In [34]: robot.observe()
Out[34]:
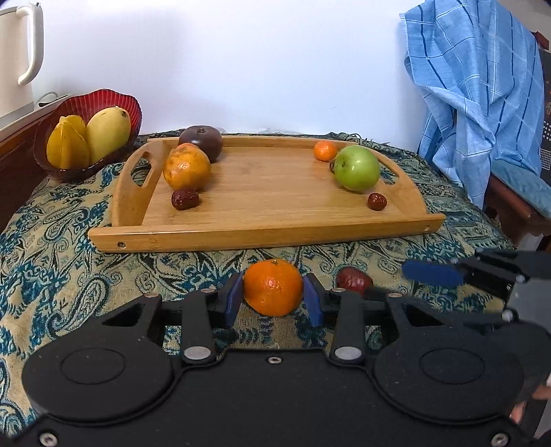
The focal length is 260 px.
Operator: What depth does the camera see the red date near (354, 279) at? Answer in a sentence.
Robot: The depth is 0.191 m.
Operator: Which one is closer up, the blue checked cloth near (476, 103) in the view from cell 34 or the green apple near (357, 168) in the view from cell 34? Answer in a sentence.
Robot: That would be the green apple.
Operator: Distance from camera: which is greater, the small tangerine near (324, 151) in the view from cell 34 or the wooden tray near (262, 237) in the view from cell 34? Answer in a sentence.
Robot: My answer is the small tangerine.
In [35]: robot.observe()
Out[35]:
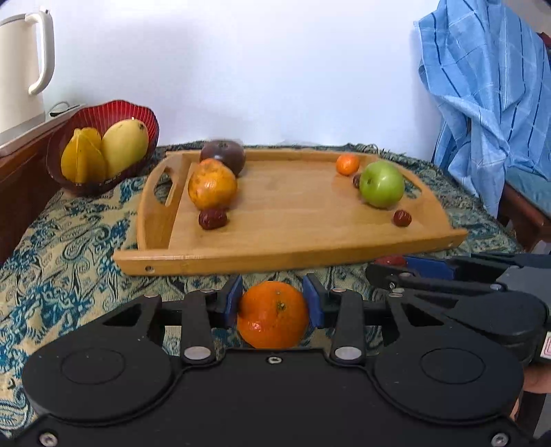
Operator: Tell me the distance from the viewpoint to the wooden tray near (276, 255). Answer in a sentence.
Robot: The wooden tray near (276, 255) sits about 0.208 m away.
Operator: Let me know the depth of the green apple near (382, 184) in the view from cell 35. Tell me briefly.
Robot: 0.287 m, roughly.
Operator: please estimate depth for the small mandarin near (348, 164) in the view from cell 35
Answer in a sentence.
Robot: Its depth is about 0.385 m.
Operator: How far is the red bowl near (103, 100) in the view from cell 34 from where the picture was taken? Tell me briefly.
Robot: Approximately 0.390 m.
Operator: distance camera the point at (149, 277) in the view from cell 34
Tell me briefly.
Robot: Roughly 0.189 m.
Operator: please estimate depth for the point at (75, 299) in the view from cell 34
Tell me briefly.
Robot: Close to 0.157 m.
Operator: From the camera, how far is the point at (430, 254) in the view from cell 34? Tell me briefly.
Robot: About 0.247 m.
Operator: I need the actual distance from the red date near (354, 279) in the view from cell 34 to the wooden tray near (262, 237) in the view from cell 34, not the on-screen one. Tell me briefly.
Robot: roughly 0.085 m
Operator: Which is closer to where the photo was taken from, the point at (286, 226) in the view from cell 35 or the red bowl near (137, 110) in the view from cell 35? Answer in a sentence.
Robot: The point at (286, 226) in the view from cell 35 is closer.
